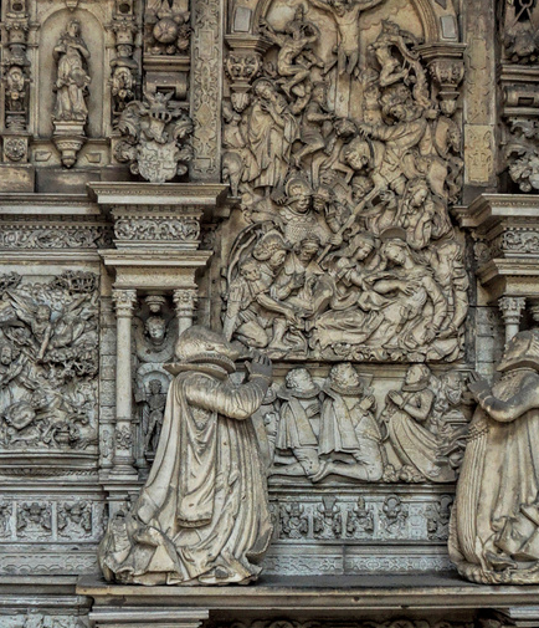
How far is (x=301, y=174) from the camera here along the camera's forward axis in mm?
8846

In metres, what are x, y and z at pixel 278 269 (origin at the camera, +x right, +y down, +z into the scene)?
(0.05, -0.26, 8.71)

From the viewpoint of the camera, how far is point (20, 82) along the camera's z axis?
28.6 ft

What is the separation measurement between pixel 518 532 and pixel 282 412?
1512 mm

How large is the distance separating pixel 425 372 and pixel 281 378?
82 centimetres

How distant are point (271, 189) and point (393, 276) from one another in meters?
0.86

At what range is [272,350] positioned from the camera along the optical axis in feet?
28.4

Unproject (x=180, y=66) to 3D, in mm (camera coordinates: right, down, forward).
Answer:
(-509, -1416, 8699)

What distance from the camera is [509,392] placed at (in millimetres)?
8086

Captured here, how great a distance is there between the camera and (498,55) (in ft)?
29.3

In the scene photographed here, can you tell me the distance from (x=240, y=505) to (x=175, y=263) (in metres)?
1.38

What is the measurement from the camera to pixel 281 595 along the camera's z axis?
781 cm

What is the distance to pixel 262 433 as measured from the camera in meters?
8.49

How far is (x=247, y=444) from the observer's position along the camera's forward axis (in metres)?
8.09

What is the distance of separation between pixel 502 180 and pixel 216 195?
1.70 meters

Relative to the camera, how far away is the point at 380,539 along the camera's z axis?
861 centimetres

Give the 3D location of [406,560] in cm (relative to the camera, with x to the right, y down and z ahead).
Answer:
(77, 138, 859)

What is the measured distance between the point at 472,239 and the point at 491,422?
118 centimetres
